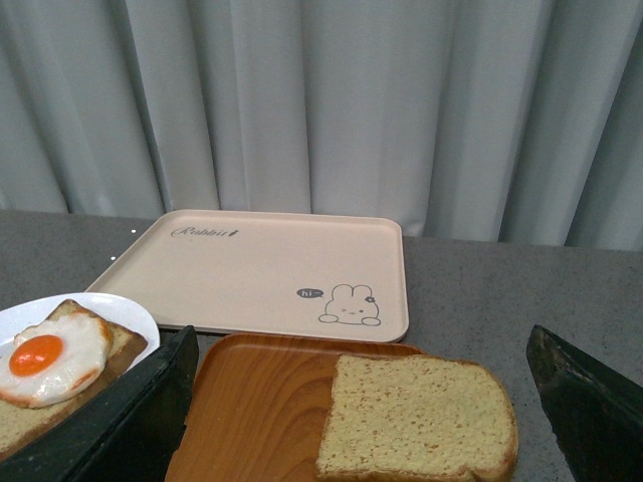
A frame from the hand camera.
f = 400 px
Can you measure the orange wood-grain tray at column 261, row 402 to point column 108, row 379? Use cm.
13.5 centimeters
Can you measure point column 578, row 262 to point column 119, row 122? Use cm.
67.9 centimeters
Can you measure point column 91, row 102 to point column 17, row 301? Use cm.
28.9 centimeters
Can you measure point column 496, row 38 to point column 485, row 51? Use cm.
1.7 centimeters
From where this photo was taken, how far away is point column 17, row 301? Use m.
0.487 meters
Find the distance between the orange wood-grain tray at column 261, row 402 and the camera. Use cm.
35.6 centimeters
